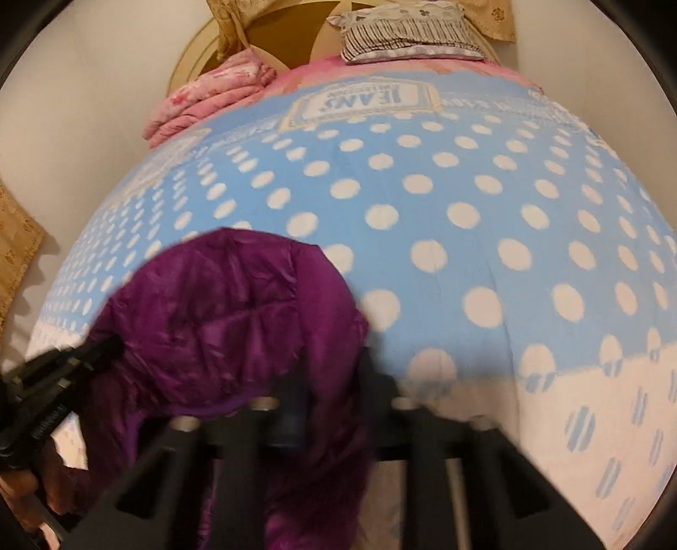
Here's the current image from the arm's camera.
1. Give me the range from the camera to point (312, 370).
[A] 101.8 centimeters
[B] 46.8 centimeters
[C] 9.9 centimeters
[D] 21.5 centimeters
[C]
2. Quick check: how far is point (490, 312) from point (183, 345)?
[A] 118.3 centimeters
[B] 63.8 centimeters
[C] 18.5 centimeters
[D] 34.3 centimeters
[C]
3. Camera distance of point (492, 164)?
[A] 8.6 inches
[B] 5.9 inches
[A]
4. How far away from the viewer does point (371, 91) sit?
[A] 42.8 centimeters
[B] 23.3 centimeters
[A]
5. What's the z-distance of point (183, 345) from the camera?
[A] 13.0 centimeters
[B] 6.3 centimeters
[A]
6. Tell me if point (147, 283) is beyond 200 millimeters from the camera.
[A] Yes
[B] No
[B]
